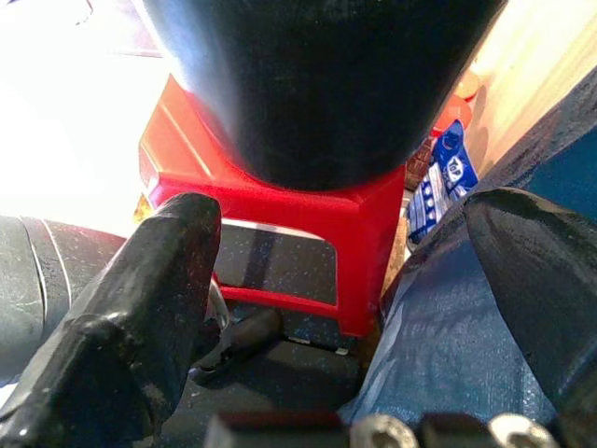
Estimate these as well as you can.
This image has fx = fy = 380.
which farther the red plastic stool at (x=280, y=201) vs the blue-and-white packet at (x=443, y=182): the blue-and-white packet
measured distance the point at (x=523, y=95) to the red plastic stool at (x=280, y=201): 0.522m
the point at (x=437, y=18) depth (from camera): 0.181m
